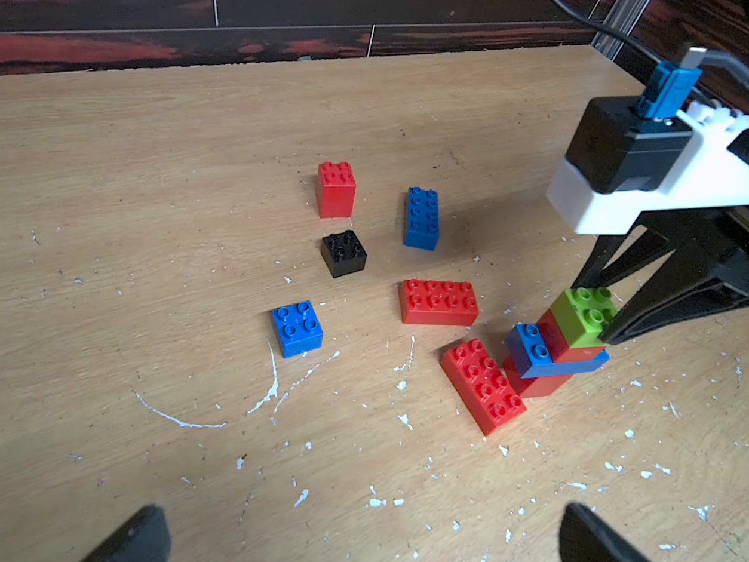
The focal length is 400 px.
### If the gripper moves 20 cm in the direction it points, is it still short of the small red brick, or not? (Y/N)
Y

### Relative to the gripper, how far over to the left or right is the small red brick?
1.5 cm left

